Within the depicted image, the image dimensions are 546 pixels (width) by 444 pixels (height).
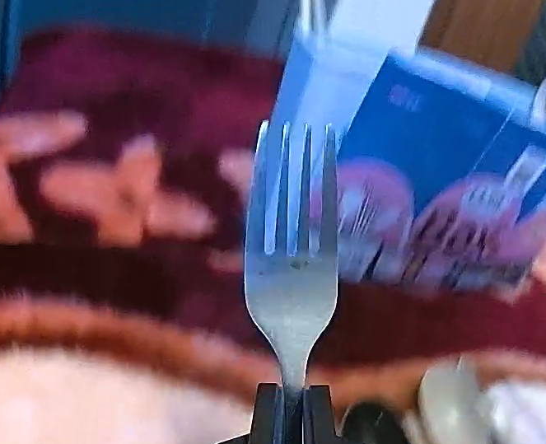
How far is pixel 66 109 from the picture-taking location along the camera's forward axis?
0.328 meters

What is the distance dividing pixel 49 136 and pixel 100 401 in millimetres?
191

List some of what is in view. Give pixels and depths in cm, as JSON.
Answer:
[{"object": "fork", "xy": [288, 254], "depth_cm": 12.9}]

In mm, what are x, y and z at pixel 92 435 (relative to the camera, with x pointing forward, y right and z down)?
(160, -64, 74)

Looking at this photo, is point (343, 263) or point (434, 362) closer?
point (434, 362)

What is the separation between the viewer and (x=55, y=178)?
0.273 metres

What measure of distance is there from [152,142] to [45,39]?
8.62 inches

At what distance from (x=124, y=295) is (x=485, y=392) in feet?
0.573

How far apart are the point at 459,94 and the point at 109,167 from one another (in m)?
0.196

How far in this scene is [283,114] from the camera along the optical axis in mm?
246

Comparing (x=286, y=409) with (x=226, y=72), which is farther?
(x=226, y=72)

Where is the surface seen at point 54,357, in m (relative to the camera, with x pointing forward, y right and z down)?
(0.180, -0.086, 0.051)

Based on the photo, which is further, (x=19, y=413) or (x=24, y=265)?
(x=24, y=265)

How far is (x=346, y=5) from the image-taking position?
4.999 feet

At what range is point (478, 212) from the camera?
0.244 metres

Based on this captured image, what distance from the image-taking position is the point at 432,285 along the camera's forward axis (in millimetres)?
278

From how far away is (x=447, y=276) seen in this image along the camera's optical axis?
0.277 m

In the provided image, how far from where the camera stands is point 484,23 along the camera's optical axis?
1343 mm
